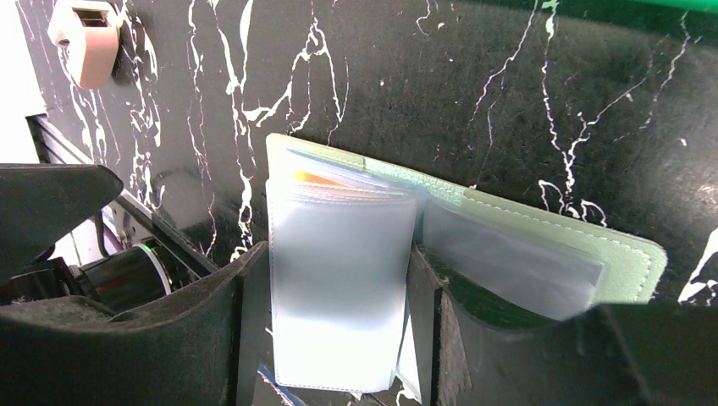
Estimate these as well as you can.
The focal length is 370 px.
The spot at pixel 368,364 or the spot at pixel 470,70, farther from camera?
=> Probably the spot at pixel 368,364.
Please determine how far apart the spot at pixel 79,189 and the spot at pixel 626,267 are. (Unit: centimeters)
=> Straight line: 21 cm.
How much distance lies between the spot at pixel 246,267 and the spot at pixel 616,232, point to point? (Unit: centimeters)
=> Roughly 11 cm in a straight line.
Using depth, how far is the spot at pixel 312,297 from the spot at pixel 470,70? (Unit: centimeters)
=> It comes to 10 cm.
what depth is the spot at pixel 246,267 at
(Unit: centimeters)
=> 11 cm or so.
Which is further off, the spot at pixel 616,232 or the spot at pixel 312,297?
=> the spot at pixel 312,297
